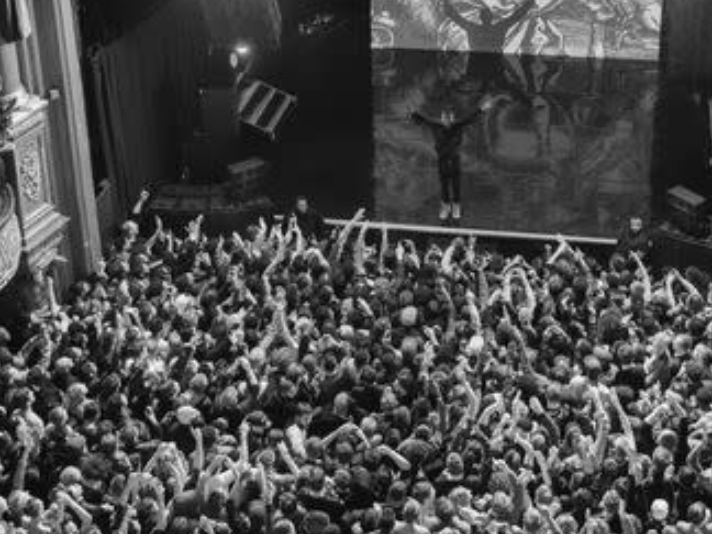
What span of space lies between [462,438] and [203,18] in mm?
8760

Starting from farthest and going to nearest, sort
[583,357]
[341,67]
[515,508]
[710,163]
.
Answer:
[341,67] → [710,163] → [583,357] → [515,508]

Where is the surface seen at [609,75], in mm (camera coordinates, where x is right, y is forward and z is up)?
(3683, 18533, 2767)

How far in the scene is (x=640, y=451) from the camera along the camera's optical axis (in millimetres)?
10608

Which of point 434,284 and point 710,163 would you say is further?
point 710,163

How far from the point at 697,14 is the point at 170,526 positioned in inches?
395

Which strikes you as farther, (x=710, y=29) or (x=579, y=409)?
(x=710, y=29)

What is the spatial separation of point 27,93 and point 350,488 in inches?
237

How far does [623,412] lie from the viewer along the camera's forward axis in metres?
10.6

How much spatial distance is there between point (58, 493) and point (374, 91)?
1005 centimetres

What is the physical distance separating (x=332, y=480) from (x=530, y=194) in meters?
7.38

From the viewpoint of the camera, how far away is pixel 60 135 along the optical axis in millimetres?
13972

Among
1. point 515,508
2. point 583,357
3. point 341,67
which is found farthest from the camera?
point 341,67

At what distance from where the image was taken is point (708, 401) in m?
10.7

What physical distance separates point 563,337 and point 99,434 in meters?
4.09

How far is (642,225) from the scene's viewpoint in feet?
50.5

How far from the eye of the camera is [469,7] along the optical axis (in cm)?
1854

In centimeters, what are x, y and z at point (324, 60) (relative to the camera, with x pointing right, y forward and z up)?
(-45, 1835, 293)

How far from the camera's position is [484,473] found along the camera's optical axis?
33.7 ft

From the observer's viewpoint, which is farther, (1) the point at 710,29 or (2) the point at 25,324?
(1) the point at 710,29

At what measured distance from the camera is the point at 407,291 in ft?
40.9

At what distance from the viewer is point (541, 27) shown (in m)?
18.3

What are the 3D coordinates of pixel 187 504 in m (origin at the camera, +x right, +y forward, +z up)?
(-1.22, 9.92, -1.73)
